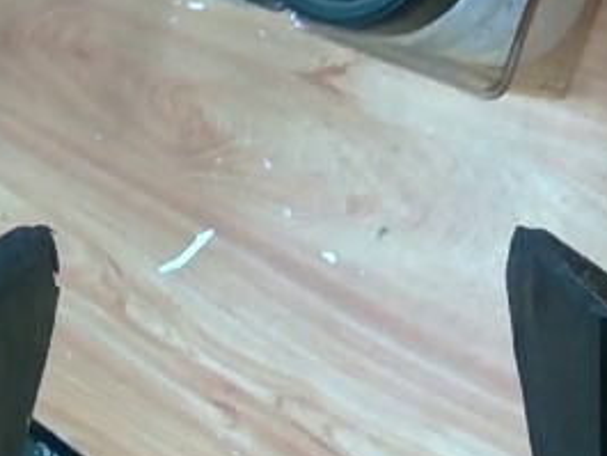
Prompt: How far into the scene is point (422, 140), counting from the camera? Round it.
Response: 37 centimeters.

Prompt: Depth estimate for point (5, 79), please. Round it.
Response: 49 centimeters.

Prompt: Give me the depth of point (200, 273). Round it.
Response: 43 centimeters.

Prompt: Please report the distance between the lens and point (30, 168). Round it.
Response: 48 centimeters.

Prompt: From the viewpoint of this shot, is point (159, 317) under 20 centimeters away?
Response: No.

